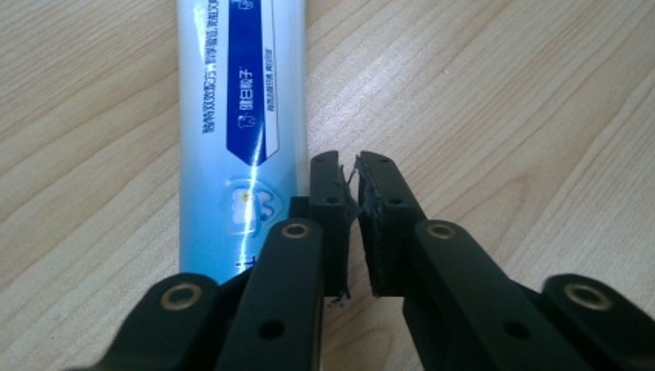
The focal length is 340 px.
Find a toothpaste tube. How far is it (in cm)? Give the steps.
Position in the image: (241, 34)
Edge pixels: (182, 141), (305, 140)
Span in pixels = √((305 - 182)² + (141 - 140)²) = 123 px
Real span ≈ 3.7 cm
Distance = focal length × real span / span in pixels = 340 × 3.7 / 123 = 10.2 cm
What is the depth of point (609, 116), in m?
0.143
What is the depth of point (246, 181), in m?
0.093
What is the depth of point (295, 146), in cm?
9.7
